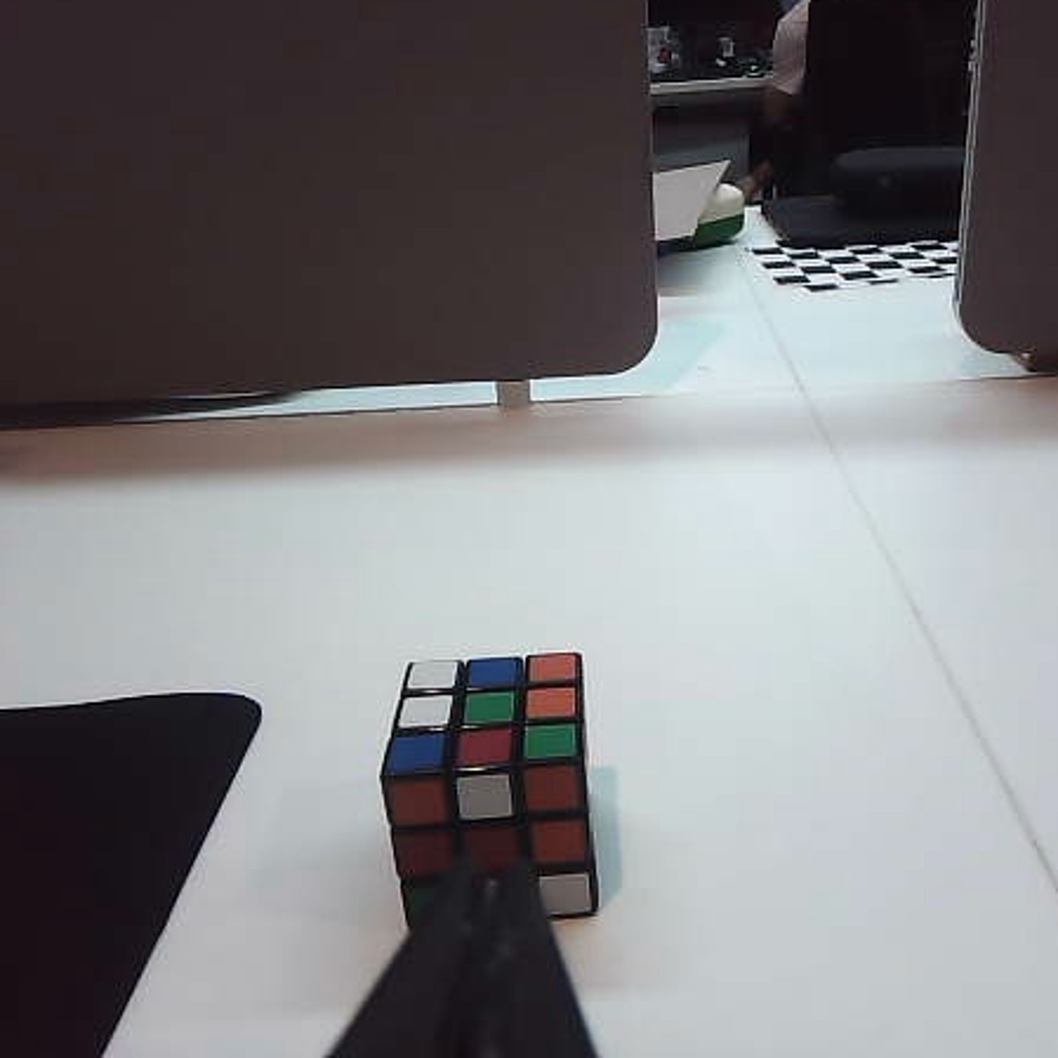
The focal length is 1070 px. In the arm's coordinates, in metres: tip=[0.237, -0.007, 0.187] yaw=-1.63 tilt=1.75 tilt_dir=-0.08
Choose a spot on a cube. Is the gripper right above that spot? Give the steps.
Cube: pixel (493, 783)
Where the gripper would land: below the picture
Gap right in the picture ≈ -0.028 m
Gap up in the picture ≈ 0.175 m
Picture right, in the arm's axes = (cos(yaw), sin(yaw)) = (cos(-1.63), sin(-1.63)) = (-0.059, -0.998)
Picture up, in the arm's axes = (-sin(yaw), cos(yaw)) = (0.998, -0.059)
Move = gap right × picture right + gap up × picture up = -0.028 × (-0.059, -0.998) + 0.175 × (0.998, -0.059) = (0.176, 0.018) m
New position = tip + move = (0.237, -0.007) + (0.176, 0.018) = (0.413, 0.011) m
Distance to move = √(0.176² + 0.018²) = 0.177 m
Lined up (within 0.02 m)? 0.177 ≥ 0.02, so no
